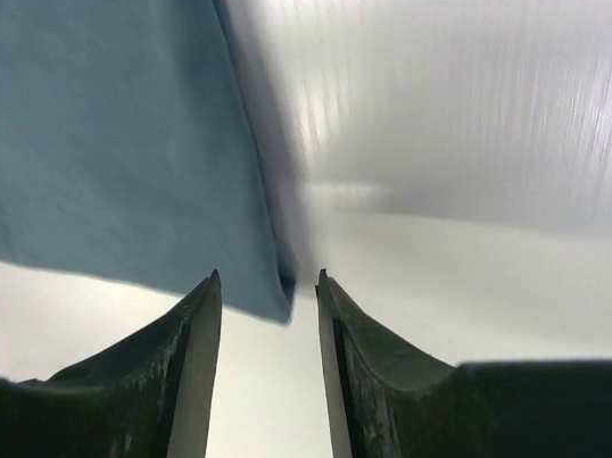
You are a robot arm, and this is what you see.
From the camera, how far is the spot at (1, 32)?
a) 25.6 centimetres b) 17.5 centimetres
b)
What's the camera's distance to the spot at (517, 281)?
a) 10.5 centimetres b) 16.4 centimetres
b)
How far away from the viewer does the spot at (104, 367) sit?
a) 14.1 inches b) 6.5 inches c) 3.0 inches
c)
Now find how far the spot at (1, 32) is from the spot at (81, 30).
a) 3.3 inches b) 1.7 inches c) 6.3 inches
b)
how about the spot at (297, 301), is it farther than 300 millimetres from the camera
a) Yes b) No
b)
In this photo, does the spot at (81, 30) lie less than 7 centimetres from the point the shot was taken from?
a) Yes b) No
b)
